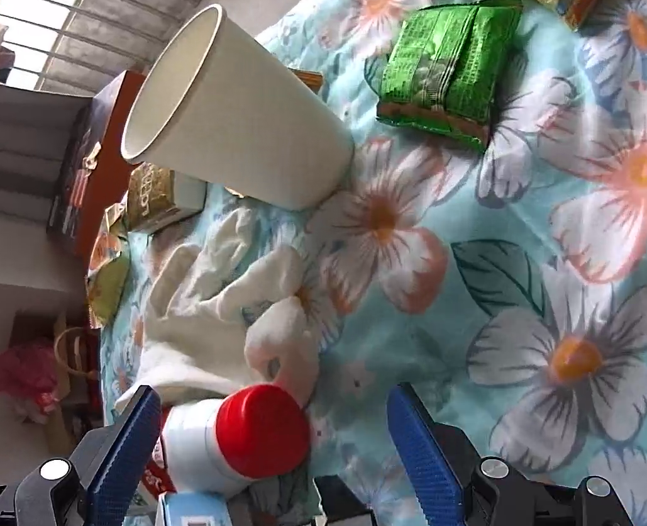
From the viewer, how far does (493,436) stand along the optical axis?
0.360 feet

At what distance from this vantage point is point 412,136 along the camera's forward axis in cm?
15.1

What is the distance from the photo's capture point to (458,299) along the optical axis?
0.126 m

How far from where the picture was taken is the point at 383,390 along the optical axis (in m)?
0.141

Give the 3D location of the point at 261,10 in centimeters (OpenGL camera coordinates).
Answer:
(-19.6, 93.9, -119.7)

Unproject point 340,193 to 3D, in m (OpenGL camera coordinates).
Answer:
(0.008, 0.030, -0.168)

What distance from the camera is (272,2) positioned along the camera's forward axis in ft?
3.812

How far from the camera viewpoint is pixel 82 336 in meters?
1.010

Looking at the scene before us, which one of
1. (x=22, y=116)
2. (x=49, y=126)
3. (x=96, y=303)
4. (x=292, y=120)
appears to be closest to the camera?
(x=292, y=120)

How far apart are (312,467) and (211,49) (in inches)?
6.49

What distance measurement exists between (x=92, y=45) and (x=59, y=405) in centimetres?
182.9

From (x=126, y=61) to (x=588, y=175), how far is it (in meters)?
2.338

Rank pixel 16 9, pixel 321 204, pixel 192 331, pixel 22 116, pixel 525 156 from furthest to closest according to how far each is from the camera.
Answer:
pixel 16 9 > pixel 22 116 > pixel 192 331 > pixel 321 204 > pixel 525 156

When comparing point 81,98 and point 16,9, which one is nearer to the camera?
point 81,98

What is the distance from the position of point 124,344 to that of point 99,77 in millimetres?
2197

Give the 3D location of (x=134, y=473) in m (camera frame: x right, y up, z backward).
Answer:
(-0.047, -0.053, -0.079)

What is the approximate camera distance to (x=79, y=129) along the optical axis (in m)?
0.941

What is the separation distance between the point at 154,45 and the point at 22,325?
1.623 m

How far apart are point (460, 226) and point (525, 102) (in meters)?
0.052

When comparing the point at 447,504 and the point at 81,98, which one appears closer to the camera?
the point at 447,504

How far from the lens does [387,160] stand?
0.512ft

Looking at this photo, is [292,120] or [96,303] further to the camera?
[96,303]

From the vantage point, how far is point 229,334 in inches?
7.18
